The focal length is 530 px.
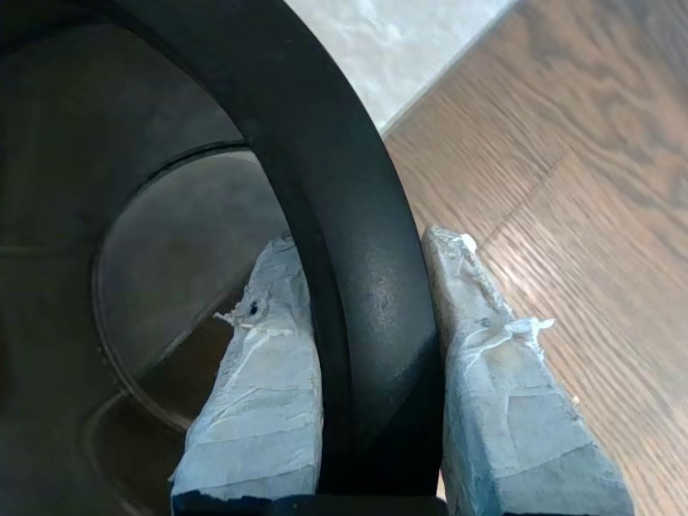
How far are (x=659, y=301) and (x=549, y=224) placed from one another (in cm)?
13.4

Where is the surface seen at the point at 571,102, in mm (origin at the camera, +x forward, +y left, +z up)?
(540, -226, 155)

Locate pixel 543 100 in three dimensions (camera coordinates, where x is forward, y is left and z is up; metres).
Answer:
(0.530, -0.195, 0.154)

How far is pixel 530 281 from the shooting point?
49.3 cm

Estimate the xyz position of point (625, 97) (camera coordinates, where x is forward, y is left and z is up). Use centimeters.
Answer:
(55.7, -28.8, 16.4)

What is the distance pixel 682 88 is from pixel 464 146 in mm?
254

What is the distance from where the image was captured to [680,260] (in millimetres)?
534

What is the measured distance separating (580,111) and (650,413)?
297 millimetres

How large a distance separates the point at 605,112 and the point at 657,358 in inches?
9.74

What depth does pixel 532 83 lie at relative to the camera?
1.740ft

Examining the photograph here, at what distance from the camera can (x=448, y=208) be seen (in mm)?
486

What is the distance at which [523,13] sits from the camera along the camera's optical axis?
0.541 meters

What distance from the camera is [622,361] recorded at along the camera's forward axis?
50.2 cm

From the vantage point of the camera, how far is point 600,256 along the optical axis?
20.40 inches

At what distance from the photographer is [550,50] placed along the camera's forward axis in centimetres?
54.3

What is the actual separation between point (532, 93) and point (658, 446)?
352 millimetres

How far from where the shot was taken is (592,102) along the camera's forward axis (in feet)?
1.794

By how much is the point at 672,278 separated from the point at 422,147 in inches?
11.06
